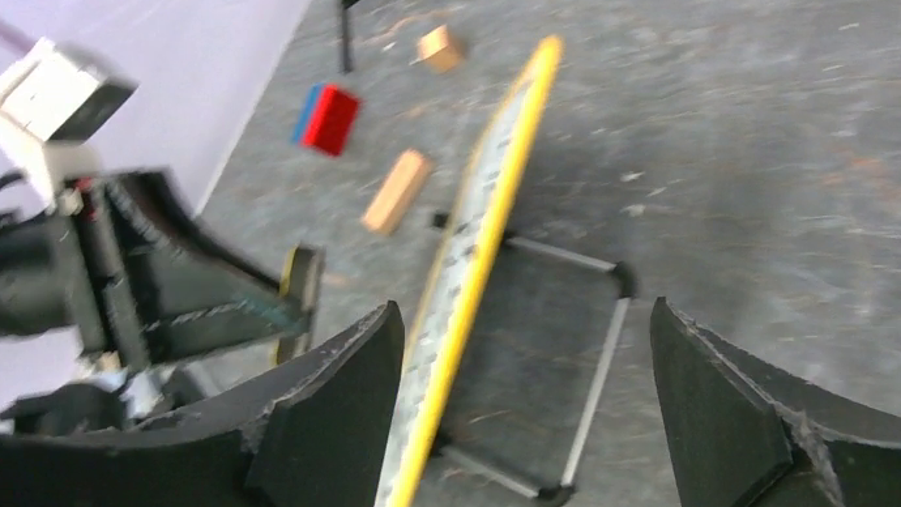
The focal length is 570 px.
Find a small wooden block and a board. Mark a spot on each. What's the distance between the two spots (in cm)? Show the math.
Small wooden block: at (402, 184), depth ≈ 47.3 cm
Board: at (479, 211), depth ≈ 24.3 cm
Gap in the image plane ≈ 9.4 cm
Depth gap = 47.3 - 24.3 = 23.0 cm
Distance = sqrt(gap in the image plane^2 + depth gap^2) = sqrt(9.4^2 + 23.0^2) = 24.8 cm
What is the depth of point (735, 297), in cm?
32.5
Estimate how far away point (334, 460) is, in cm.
9.6
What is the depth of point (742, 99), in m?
0.354
